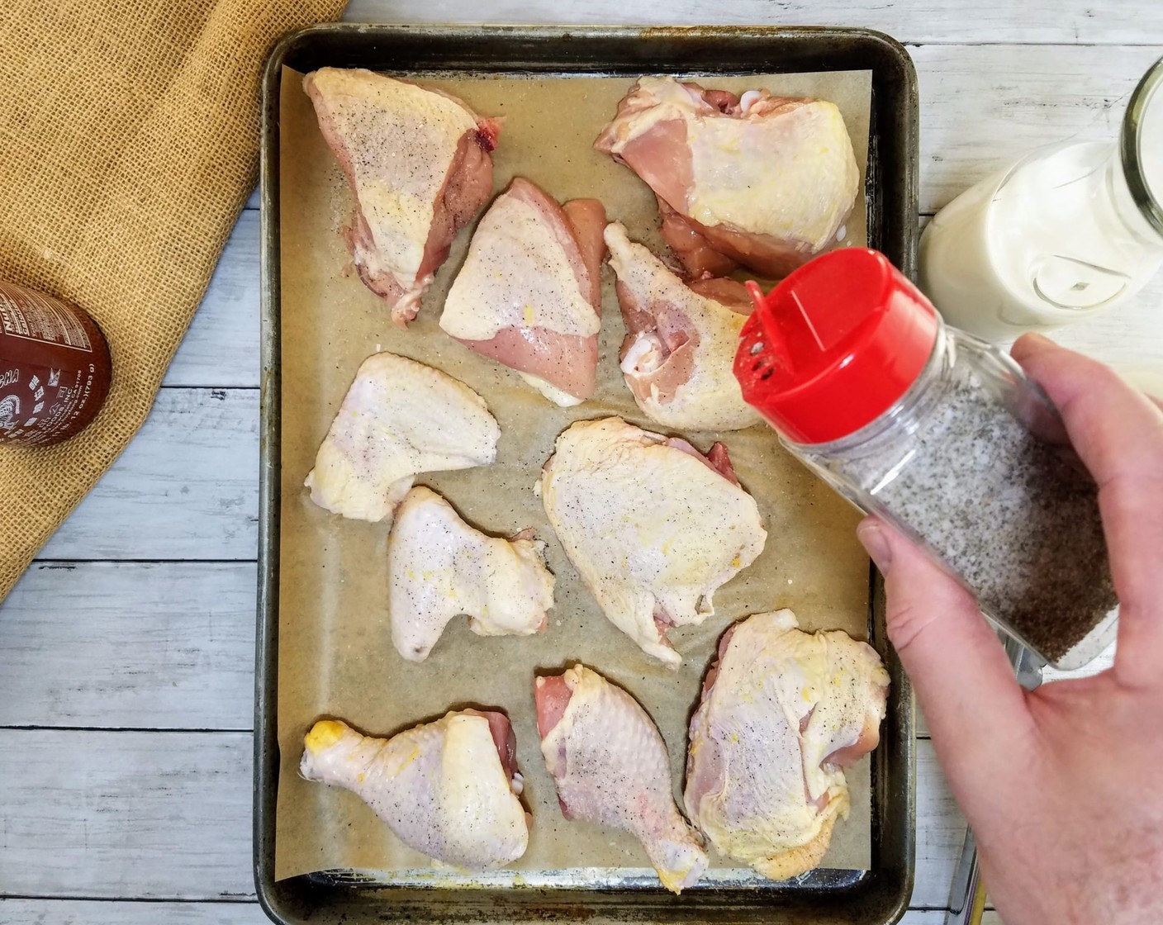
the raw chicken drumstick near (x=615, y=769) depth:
53.0 cm
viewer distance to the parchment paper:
55.1 cm
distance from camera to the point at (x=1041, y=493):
39.0 cm
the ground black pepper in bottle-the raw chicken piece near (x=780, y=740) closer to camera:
the ground black pepper in bottle
